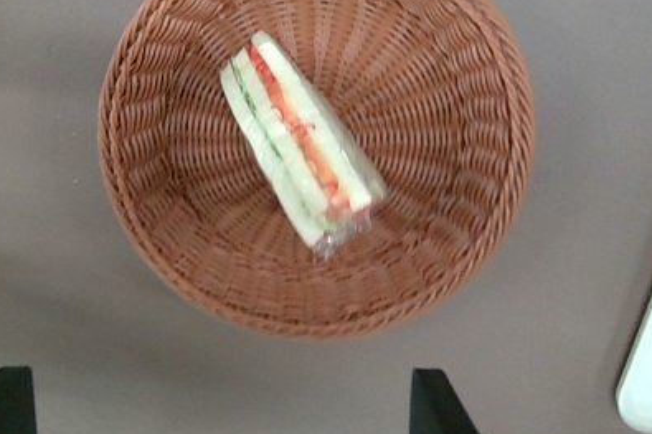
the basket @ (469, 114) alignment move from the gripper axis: Right: 0.153 meters and up: 0.043 meters.
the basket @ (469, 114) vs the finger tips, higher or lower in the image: Higher.
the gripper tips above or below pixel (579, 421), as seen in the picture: Above.
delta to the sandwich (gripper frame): Right: 0.029 meters, up: 0.033 meters and forward: 0.233 meters.
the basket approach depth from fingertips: 0.306 meters.
